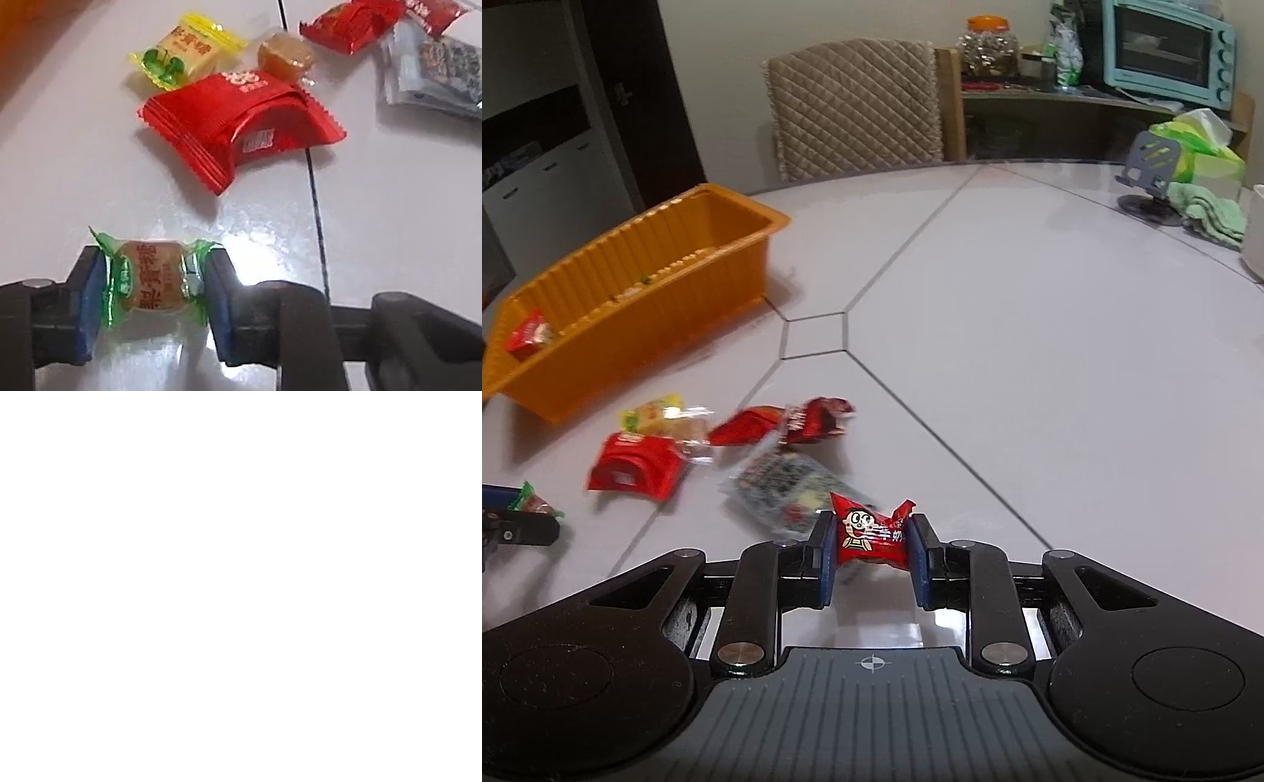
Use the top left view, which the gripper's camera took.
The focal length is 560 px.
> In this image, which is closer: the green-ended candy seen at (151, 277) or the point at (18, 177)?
the green-ended candy seen at (151, 277)
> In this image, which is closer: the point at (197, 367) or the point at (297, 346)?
the point at (297, 346)
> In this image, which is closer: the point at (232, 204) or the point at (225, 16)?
the point at (232, 204)
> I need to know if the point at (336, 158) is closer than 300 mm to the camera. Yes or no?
Yes.
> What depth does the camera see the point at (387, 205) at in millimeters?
It's 222 mm away.
